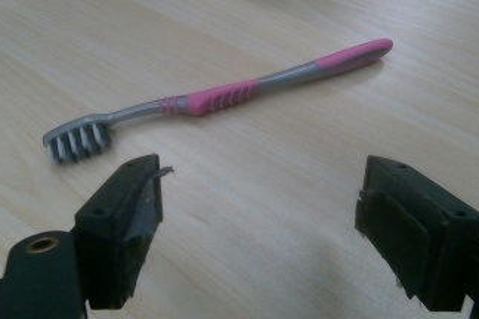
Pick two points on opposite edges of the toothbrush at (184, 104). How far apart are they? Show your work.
True size ~ 18.0 cm
Opposite edges: (47, 150), (383, 38)
Apparent size = sqrt((383 - 47)**2 + (150 - 38)**2) = 354 px
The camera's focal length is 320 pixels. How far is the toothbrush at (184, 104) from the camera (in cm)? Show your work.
Distance from the camera = focal length * true size / apparent size = 320 * 18.0 / 354 = 16.3 cm
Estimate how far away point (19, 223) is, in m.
0.138
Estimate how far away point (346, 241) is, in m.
0.126
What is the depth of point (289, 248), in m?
0.126
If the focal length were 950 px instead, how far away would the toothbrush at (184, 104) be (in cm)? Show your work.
Distance from the camera = focal length * true size / apparent size = 950 * 18.0 / 354 = 48.3 cm
